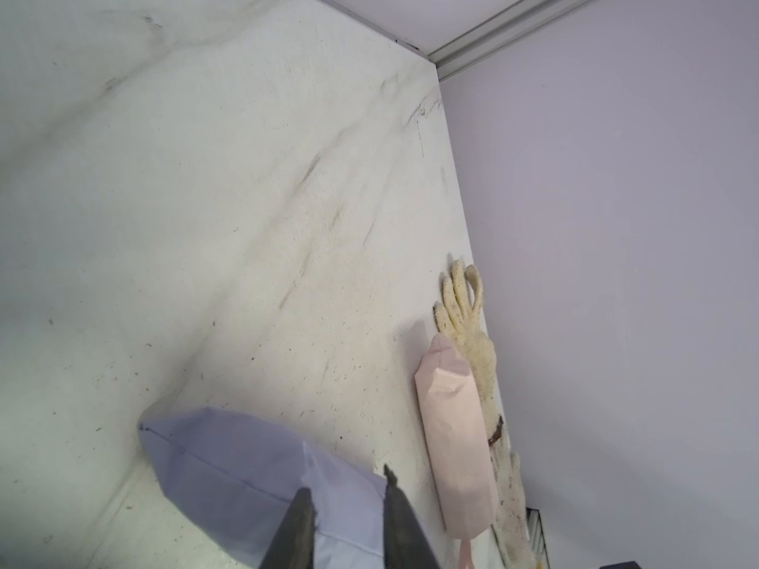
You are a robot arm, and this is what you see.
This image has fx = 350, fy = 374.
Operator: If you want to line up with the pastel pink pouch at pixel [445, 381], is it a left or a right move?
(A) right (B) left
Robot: (A)
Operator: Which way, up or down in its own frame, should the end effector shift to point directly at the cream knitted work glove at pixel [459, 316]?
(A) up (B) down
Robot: (B)
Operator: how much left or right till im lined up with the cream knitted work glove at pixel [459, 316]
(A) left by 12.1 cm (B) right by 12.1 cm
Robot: (B)
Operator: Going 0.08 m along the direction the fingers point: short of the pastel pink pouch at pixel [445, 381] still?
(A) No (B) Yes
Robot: (B)
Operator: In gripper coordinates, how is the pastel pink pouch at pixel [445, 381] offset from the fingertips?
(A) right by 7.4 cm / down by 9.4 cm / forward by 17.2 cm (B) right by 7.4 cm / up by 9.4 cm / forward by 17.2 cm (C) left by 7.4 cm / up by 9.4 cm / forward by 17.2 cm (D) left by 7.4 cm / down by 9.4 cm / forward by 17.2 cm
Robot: (A)
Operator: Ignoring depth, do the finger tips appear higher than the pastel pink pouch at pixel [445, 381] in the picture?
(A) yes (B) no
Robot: (B)
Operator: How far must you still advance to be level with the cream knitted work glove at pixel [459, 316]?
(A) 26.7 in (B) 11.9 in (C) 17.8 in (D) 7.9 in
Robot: (B)
